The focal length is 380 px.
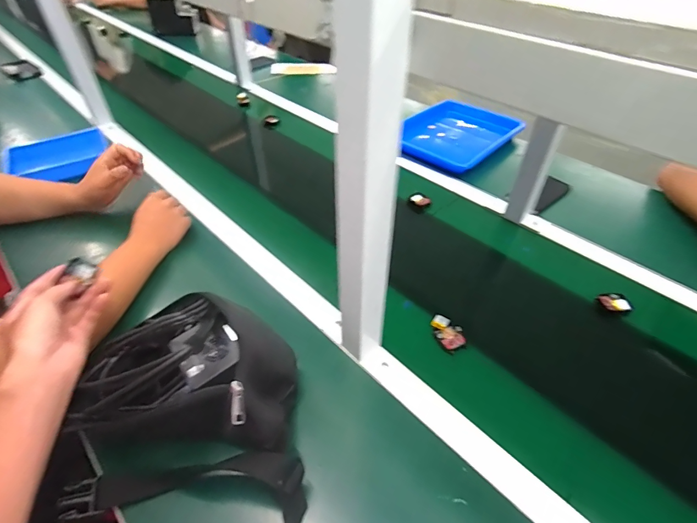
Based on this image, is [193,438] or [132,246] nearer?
[193,438]

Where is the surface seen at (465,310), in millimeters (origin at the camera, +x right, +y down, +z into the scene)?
(275, 115, 887)

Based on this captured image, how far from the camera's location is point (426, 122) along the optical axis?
1.020 metres

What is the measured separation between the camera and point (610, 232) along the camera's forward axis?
829mm

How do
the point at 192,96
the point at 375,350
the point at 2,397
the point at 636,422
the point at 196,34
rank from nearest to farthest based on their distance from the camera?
the point at 2,397 < the point at 375,350 < the point at 636,422 < the point at 196,34 < the point at 192,96

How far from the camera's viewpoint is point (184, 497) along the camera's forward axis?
16.24 inches

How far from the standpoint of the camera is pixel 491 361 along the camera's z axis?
33.32 inches

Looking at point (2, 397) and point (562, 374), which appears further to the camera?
point (562, 374)

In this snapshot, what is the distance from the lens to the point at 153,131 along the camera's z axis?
117.9 centimetres

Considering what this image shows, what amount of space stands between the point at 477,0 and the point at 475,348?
0.757 metres

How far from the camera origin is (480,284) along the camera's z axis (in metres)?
0.870

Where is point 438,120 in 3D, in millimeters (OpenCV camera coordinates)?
(251, -393, 1052)

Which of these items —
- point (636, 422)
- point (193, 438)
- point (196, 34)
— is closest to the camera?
point (193, 438)

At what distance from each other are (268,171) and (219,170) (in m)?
0.199

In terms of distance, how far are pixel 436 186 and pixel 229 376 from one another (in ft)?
1.827

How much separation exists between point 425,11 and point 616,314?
1.818 feet

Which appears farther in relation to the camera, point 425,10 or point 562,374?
point 562,374

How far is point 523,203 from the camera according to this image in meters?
0.700

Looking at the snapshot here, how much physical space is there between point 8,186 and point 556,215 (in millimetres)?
1107

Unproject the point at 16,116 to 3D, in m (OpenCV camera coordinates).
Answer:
(-1.024, -0.449, 1.201)

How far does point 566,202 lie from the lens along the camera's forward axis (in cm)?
86.2

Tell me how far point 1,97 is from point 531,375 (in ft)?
5.400

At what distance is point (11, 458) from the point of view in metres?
0.335
